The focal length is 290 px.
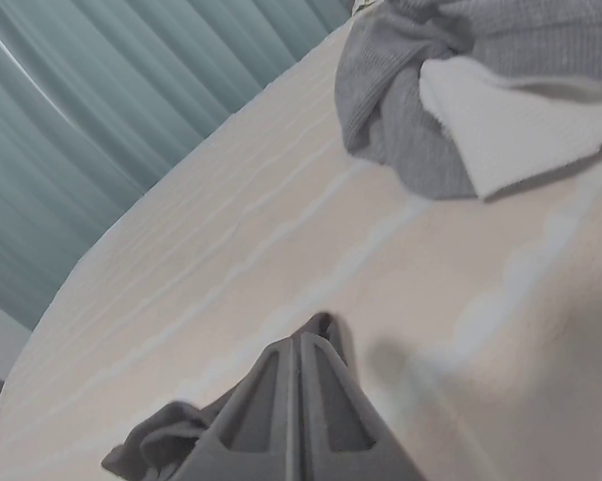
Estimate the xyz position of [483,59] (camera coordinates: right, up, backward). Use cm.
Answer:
(9.3, 8.6, -11.2)

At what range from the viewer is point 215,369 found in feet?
0.598

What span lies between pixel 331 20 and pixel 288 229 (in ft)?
4.262

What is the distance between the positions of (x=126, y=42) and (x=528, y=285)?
144.9 cm

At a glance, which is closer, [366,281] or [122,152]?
[366,281]

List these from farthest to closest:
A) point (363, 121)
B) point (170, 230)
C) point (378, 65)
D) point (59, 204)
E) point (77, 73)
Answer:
point (59, 204), point (77, 73), point (170, 230), point (363, 121), point (378, 65)

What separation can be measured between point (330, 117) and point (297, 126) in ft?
0.245

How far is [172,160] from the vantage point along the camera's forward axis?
1259 mm

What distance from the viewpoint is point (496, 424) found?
0.264 feet

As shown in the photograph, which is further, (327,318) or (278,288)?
(278,288)

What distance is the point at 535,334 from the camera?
0.089 m

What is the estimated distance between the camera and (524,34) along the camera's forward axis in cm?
8.1

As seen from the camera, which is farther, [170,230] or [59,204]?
[59,204]

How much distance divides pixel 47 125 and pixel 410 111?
1604 mm

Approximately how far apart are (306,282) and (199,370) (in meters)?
0.097

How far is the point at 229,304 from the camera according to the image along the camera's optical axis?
0.220 m

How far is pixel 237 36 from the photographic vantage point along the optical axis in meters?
1.028

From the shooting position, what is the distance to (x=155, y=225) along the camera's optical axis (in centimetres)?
55.0

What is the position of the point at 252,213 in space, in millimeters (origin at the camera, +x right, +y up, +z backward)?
(-50, 27, -297)

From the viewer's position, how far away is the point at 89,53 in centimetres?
90.8

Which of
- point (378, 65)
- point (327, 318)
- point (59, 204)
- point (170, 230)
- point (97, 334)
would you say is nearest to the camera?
point (327, 318)

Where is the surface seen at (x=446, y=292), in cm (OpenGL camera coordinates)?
(6.4, -2.4, -12.3)

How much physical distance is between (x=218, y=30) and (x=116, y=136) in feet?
2.214
